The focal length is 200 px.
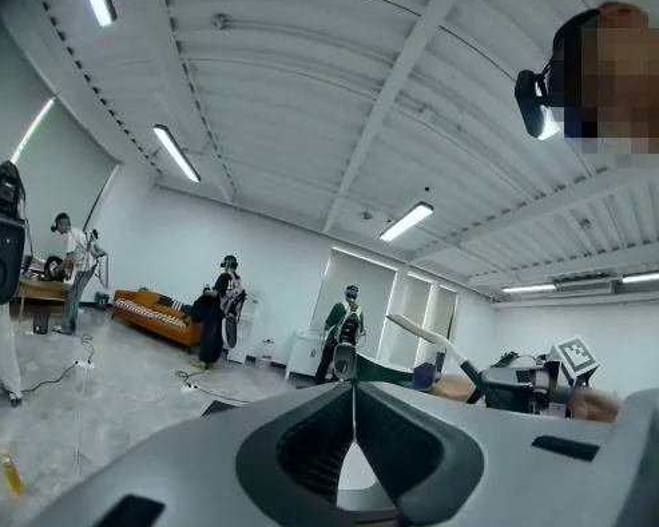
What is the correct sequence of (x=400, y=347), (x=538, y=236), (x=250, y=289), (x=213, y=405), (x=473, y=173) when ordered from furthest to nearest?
(x=400, y=347), (x=250, y=289), (x=538, y=236), (x=473, y=173), (x=213, y=405)

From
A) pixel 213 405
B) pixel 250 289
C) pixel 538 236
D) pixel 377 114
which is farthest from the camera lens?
pixel 250 289

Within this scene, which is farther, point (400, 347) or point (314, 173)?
point (400, 347)

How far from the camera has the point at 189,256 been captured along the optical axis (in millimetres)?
3548

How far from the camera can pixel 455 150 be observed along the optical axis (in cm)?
150.9

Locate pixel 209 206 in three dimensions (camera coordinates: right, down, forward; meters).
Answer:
(-2.403, -1.151, 3.790)

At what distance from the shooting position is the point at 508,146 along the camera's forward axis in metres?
1.197

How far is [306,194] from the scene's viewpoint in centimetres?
316.8

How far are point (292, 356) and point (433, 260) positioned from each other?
3.472m

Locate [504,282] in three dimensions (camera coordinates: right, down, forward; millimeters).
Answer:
(3665, 341, 3315)

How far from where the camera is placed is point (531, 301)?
128.95 inches

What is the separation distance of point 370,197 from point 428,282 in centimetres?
279.9

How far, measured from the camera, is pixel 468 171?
166.0 centimetres

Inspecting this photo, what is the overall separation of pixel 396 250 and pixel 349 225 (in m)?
1.132

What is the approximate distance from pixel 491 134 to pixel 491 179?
57.1 cm

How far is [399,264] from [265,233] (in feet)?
9.480

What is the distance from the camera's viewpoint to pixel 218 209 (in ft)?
12.536

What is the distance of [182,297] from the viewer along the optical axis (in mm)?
3388

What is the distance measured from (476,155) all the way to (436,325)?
3.913 m

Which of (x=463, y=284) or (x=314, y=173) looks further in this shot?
(x=463, y=284)

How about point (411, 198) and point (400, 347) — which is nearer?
point (411, 198)

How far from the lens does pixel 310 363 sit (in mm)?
3099

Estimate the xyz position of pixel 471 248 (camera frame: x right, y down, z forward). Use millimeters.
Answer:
(2429, -313, 2993)
